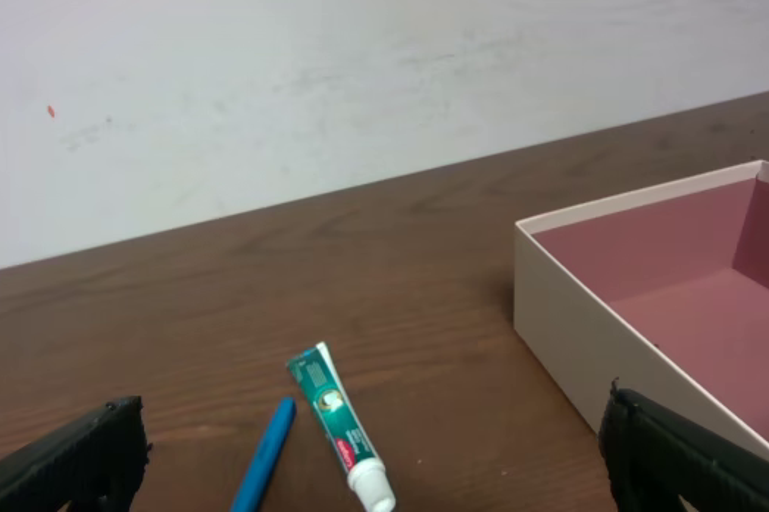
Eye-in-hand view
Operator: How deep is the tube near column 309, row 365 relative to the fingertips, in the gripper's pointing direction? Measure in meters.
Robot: 0.196
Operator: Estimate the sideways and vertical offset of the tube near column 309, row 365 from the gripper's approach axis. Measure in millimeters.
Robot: 38 left and 151 down
